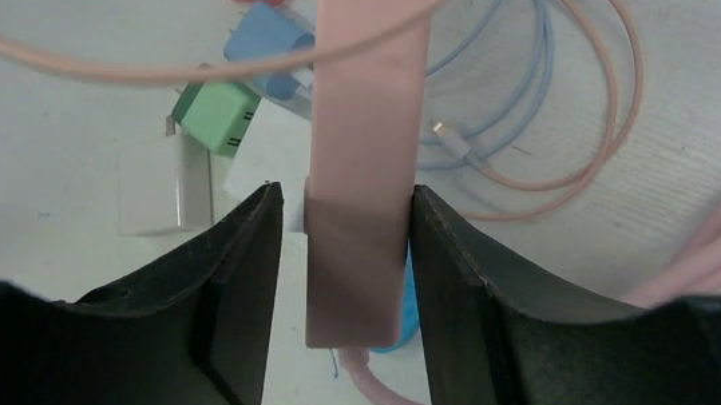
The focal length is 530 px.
> how far sideways is the plug at <214, 112> from the tool tip
Roughly is fine.
8 cm to the left.
> If we only count the gripper's forward direction, how far is the plug at <214, 112> from the fingertips? Roughly is fine.
12 cm.
